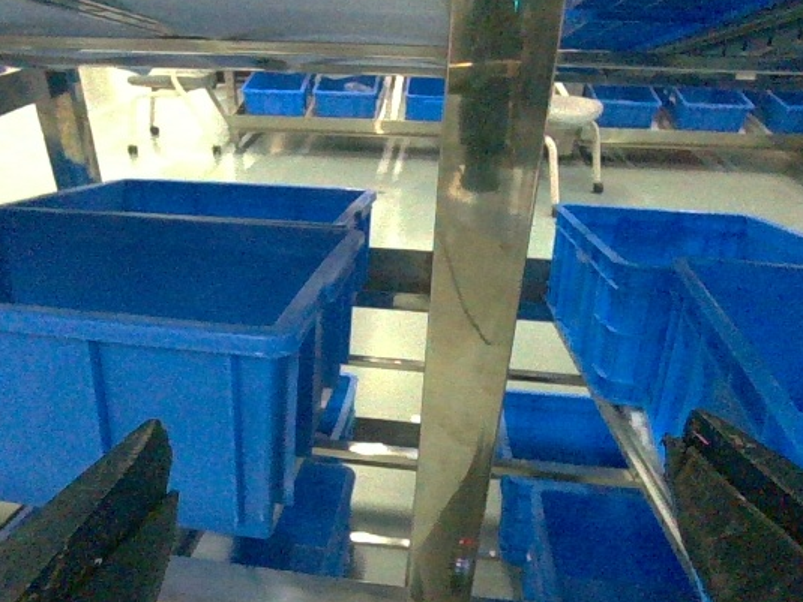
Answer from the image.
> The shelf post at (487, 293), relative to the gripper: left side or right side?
right
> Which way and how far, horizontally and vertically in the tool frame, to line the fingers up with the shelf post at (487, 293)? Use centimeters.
4.1 right; 5.7 down
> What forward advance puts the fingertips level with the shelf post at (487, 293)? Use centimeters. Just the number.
14.9
